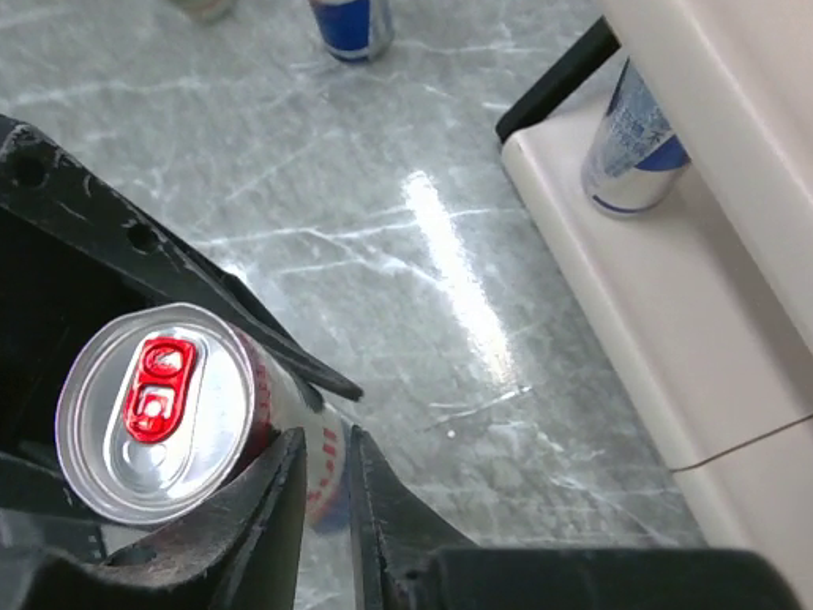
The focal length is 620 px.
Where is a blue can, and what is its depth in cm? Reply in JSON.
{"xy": [354, 19], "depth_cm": 40.9}
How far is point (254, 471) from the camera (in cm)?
11.6
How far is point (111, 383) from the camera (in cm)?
14.8
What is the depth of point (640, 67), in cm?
20.0
